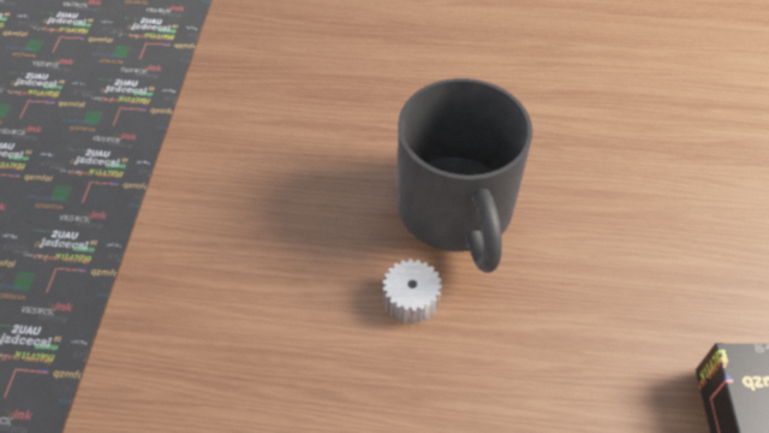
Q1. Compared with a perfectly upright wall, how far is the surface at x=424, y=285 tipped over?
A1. 90°.

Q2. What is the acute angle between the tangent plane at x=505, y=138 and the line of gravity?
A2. 1°.

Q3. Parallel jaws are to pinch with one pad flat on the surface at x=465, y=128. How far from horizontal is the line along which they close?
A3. 1°.

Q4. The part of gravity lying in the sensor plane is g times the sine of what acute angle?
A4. 35°.

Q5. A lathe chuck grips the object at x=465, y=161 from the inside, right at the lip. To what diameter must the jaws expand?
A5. 7.0 centimeters.

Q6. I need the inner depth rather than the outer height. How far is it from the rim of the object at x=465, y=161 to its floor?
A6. 6.8 centimeters.

